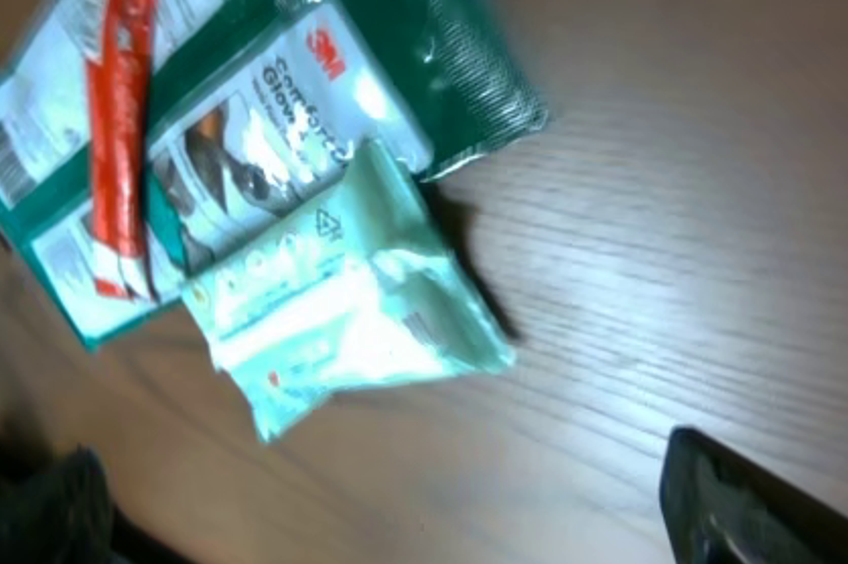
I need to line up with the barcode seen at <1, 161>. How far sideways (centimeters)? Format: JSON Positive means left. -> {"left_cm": 19}
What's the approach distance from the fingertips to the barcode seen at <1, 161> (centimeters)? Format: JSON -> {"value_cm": 24}
